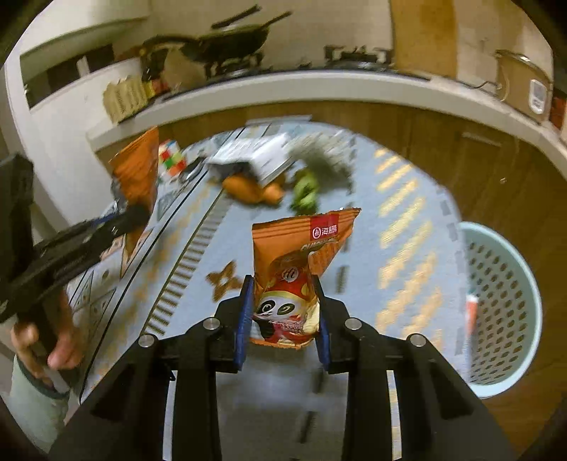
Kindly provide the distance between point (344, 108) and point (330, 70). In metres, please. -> 0.102 meters
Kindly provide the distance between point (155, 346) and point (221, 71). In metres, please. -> 0.797 meters
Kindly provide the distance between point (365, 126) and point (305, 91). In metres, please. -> 0.148 meters
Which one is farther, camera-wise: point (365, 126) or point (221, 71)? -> point (221, 71)
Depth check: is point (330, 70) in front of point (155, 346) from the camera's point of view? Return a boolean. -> false
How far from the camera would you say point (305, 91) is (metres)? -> 0.363 meters
